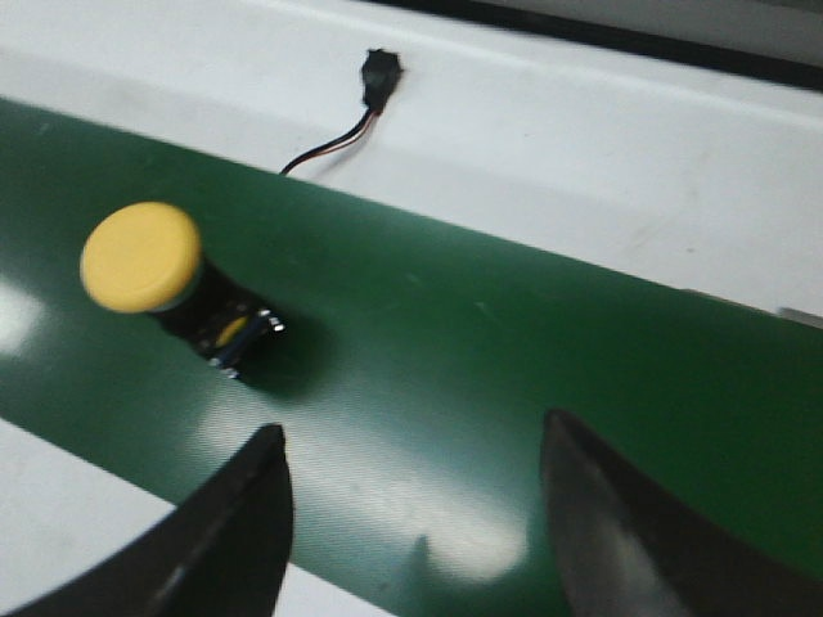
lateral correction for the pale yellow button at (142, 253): Left: 8.1 cm
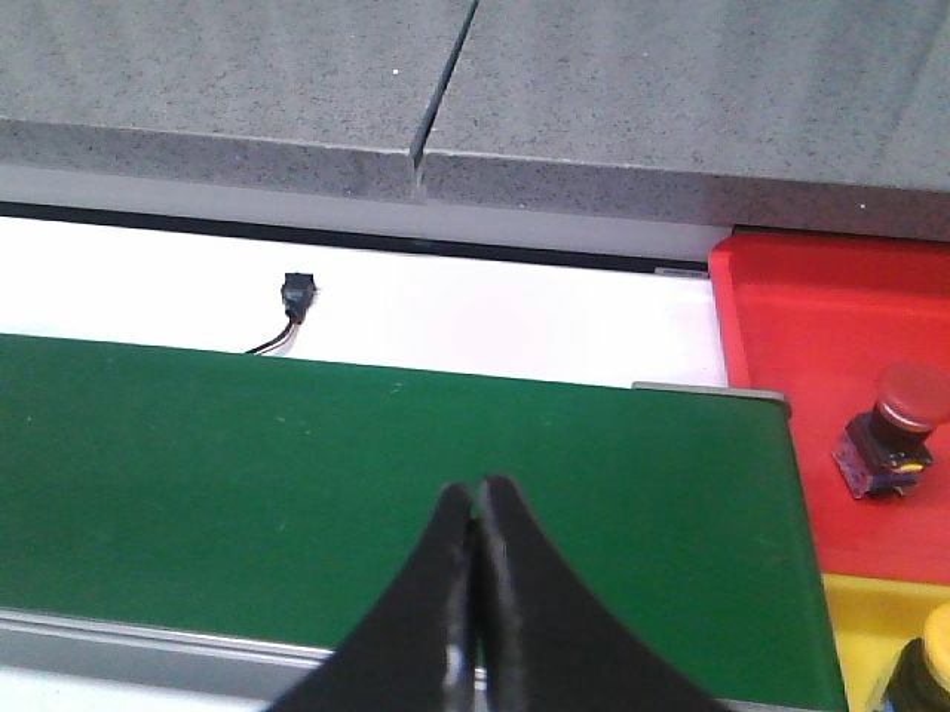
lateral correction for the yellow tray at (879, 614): Right: 19.1 cm
